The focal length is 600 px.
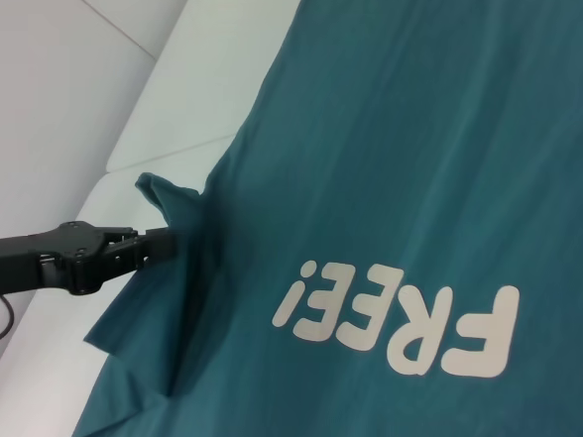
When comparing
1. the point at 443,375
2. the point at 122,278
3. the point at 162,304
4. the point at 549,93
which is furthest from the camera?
the point at 122,278

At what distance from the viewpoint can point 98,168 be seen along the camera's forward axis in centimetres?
89.0

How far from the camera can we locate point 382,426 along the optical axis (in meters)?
0.31

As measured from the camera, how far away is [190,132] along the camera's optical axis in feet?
2.31

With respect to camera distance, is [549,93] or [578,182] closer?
[578,182]

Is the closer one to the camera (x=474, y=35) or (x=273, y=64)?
(x=474, y=35)

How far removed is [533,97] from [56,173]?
2.255 ft

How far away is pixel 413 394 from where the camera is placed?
1.013 feet

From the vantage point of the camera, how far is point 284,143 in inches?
21.00

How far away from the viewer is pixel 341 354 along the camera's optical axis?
1.171 ft

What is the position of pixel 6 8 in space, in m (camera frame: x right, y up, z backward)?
(-0.387, 0.285, -0.822)

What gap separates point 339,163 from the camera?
458 mm

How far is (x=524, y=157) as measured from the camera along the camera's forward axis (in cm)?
33.5

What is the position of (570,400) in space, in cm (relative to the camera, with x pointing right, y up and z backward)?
(11.7, -7.6, -25.4)

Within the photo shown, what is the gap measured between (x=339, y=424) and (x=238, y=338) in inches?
4.88

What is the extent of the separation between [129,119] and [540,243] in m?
0.71

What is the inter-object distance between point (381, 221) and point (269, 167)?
165 millimetres

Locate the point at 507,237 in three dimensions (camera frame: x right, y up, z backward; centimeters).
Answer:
(11.3, -1.0, -31.7)

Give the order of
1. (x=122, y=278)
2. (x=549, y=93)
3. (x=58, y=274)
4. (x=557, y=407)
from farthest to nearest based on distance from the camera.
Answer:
(x=122, y=278) → (x=58, y=274) → (x=549, y=93) → (x=557, y=407)

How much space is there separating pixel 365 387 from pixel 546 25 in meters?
0.25

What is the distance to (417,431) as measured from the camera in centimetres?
29.7

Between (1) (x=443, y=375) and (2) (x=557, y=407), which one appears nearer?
(2) (x=557, y=407)

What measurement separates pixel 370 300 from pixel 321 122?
19.7 centimetres
